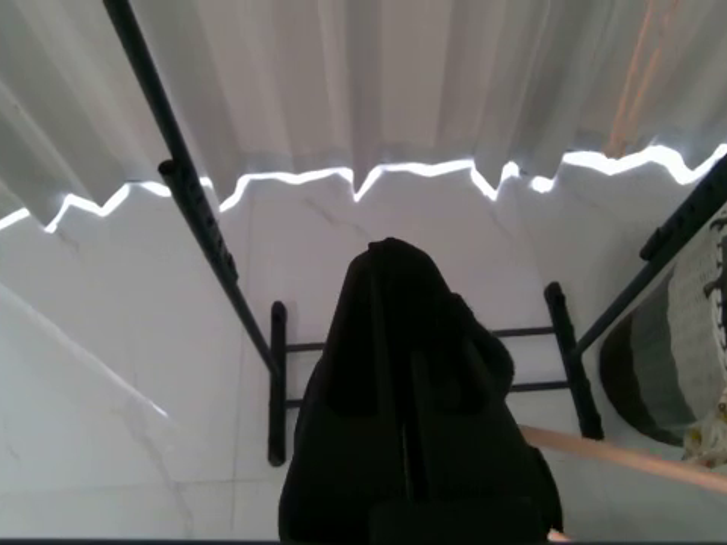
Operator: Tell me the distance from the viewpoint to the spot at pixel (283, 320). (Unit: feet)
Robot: Around 4.1 ft.
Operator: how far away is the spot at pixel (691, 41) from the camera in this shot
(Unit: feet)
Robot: Approximately 3.9 ft.
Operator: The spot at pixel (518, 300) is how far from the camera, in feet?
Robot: It's roughly 4.3 ft from the lens.
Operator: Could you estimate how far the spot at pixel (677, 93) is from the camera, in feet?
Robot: 4.4 ft.
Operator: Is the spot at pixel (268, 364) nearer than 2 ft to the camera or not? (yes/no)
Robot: no
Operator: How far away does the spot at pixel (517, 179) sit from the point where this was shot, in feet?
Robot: Roughly 5.0 ft.
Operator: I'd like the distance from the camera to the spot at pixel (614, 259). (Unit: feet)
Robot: Depth: 4.5 ft.
